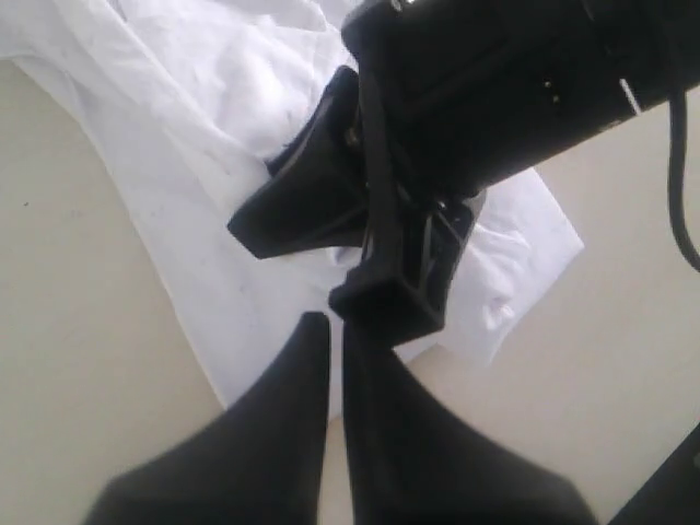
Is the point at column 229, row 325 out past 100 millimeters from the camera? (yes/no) yes
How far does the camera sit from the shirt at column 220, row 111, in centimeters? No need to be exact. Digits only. 31
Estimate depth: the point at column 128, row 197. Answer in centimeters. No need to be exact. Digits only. 29
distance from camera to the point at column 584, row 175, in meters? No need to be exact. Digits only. 0.36
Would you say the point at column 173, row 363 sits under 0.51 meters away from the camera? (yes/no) yes
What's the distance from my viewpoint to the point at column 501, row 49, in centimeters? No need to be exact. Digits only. 14
